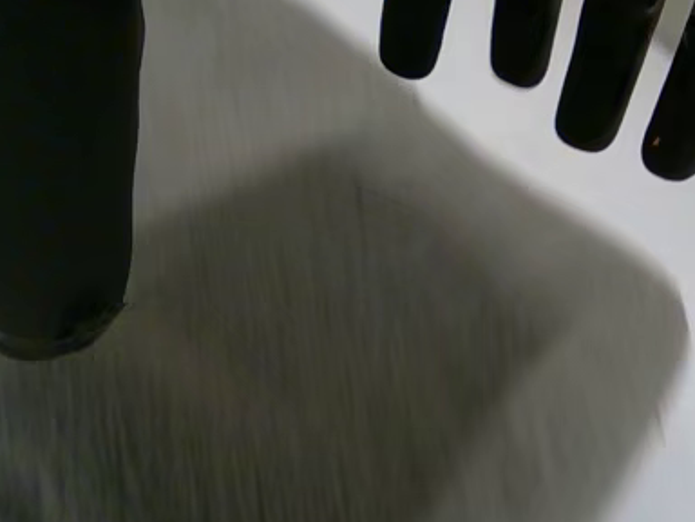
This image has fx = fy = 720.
* **the surface at (382, 240) z-depth (cm):** 25.9
* **greater camera distance (the surface at (462, 53), the surface at (180, 185)):** surface at (462, 53)
* **farther of the surface at (239, 397) and the surface at (556, 274):** surface at (556, 274)
* **the surface at (560, 194) depth value (cm):** 34.2
* **the surface at (270, 415) z distance from camera (cm):** 19.3
